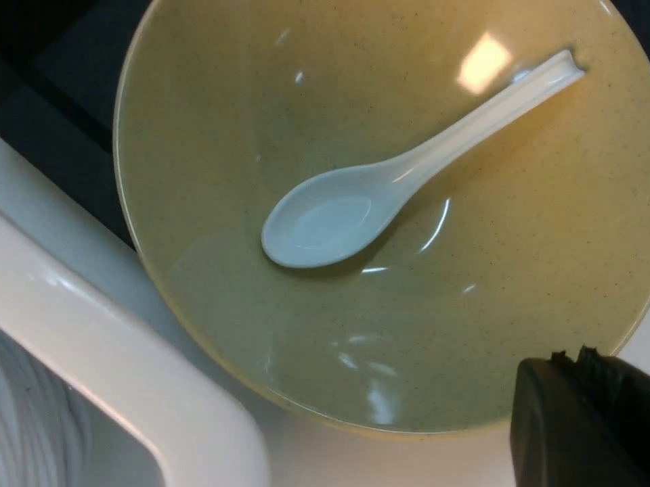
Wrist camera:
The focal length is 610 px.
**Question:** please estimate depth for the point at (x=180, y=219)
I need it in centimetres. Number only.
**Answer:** 23.4

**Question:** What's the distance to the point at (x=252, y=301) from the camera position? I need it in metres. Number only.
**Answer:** 0.255

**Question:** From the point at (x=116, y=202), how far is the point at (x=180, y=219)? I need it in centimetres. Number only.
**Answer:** 5.5

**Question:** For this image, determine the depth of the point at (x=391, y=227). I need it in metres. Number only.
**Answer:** 0.310

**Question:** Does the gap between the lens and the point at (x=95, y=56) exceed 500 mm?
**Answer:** No.

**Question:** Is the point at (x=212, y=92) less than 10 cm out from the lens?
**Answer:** No.

